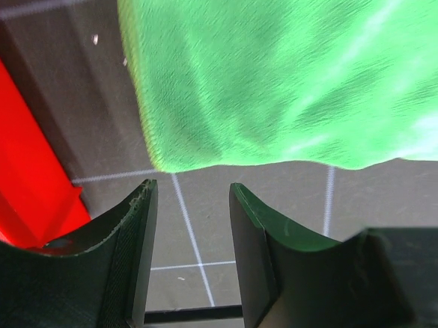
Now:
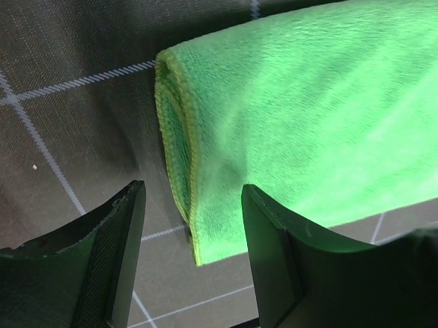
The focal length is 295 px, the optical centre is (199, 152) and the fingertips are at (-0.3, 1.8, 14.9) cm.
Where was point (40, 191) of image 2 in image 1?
[125, 88]
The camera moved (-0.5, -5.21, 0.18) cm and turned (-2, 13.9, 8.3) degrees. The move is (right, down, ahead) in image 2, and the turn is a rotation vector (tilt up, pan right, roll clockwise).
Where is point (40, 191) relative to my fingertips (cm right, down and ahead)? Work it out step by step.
Match in image 1: (125, 88)
Lens distortion: small
Without the rotation = (125, 88) rotated by (2, -13.9, -8.3) degrees = (31, 88)
Shift in y = 88 − 191 = -103 px
Pixels from centre = 88 − 152 = -64 px
Depth = (focal length × move down − pixels from centre × move ahead) / shift = (295 × (-5.21) − (-64) × 0.18) / (-103) = (-1536.95 − (-11.52)) / (-103) = -1525.43 / (-103) = 14.8 cm
Right of the camera = (x − centre x) × depth / focal length = (40 − 199) × 14.8 / 295 = -8.0 cm
Down from the camera = (y − centre y) × depth / focal length = (191 − 152) × 14.8 / 295 = 2.0 cm
From the fingertips = (right, down, depth) − fingertips = (-8.0, 2.0, 14.8) − (-0.3, 1.8, 14.9) = (-7.7, 0.2, -0.1) cm
Between the fingers? no
